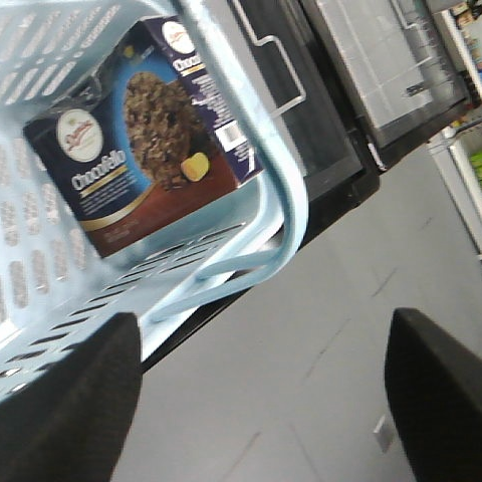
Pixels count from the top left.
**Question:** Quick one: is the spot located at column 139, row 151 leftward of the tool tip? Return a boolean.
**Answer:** True

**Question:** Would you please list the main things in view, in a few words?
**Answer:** Plastic basket, packaged food box, gripper fingers, floor

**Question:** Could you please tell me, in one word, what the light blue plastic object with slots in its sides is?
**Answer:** Basket

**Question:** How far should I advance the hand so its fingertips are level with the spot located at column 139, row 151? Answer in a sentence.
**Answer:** Depth-wise, along the approach, the spot located at column 139, row 151 lies in front of the fingers by 24.1 centimeters.

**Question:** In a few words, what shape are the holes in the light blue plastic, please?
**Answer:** Elongated, rounded slots

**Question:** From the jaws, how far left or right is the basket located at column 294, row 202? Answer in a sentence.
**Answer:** Laterally, the basket located at column 294, row 202 lies away from the gripper tips by 1.2 centimeters right.

